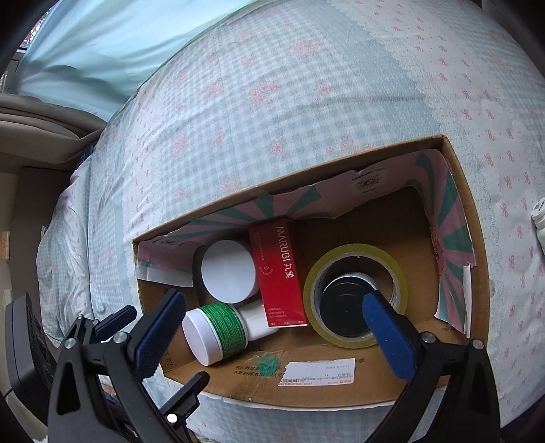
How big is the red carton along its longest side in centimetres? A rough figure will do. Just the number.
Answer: 10
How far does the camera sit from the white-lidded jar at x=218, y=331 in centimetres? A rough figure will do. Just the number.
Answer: 20
